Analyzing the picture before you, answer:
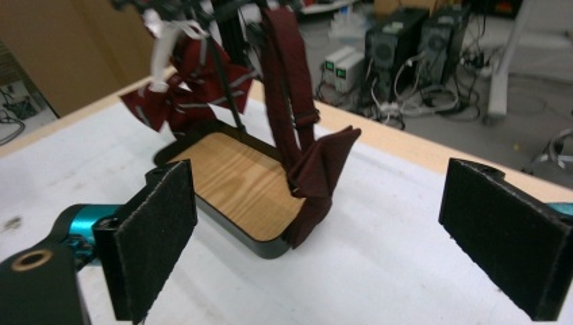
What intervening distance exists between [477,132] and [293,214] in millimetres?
1343

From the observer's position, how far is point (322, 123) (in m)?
0.425

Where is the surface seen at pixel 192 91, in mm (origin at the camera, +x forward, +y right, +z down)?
(353, -113, -85)

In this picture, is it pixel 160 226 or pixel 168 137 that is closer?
pixel 160 226

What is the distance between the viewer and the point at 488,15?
7.086ft

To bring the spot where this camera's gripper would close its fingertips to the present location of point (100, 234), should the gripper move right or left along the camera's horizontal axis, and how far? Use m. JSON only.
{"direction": "left", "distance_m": 0.047}

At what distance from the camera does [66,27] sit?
4.826 feet

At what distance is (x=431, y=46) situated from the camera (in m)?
1.422

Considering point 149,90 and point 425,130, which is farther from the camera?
point 425,130

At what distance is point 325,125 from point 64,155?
0.382m

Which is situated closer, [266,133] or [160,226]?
[160,226]

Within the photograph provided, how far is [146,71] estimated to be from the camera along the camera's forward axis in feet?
5.968

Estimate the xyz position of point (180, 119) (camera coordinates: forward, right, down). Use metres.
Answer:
(0.368, -0.133, -0.053)

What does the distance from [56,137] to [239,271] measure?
0.411 meters

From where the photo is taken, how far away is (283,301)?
0.759 ft

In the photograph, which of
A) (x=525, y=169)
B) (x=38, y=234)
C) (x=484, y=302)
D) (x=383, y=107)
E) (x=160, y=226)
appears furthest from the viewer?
(x=383, y=107)

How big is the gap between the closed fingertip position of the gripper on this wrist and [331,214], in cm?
18.2

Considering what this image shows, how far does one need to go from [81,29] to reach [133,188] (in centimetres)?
162.6

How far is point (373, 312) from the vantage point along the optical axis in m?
0.217

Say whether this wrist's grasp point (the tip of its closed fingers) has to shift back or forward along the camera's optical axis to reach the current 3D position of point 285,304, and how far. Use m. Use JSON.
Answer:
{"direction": "forward", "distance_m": 0.117}

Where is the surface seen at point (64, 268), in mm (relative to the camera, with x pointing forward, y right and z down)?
(54, -41, 20)

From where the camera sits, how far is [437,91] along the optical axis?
5.025ft

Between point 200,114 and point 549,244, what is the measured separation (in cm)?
36.2

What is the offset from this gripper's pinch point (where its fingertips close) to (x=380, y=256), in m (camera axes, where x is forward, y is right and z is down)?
(0.135, 0.070, 0.073)

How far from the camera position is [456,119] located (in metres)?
1.385

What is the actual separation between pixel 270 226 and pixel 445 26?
1482 mm

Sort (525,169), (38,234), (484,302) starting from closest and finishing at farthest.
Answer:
(484,302)
(38,234)
(525,169)
